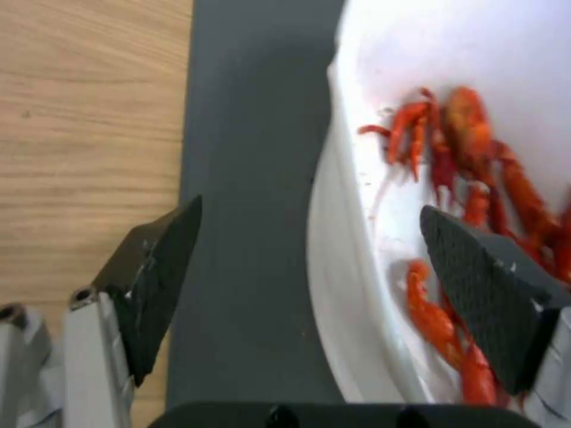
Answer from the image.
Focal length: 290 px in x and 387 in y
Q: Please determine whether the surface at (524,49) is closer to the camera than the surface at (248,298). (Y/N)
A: N
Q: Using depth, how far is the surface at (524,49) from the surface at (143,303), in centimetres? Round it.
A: 24 cm
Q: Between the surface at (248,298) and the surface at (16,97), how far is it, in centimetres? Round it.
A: 15 cm
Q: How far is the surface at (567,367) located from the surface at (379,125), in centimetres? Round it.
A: 15 cm
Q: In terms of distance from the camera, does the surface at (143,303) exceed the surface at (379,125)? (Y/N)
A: N
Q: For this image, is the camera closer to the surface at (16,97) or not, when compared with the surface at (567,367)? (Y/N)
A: N
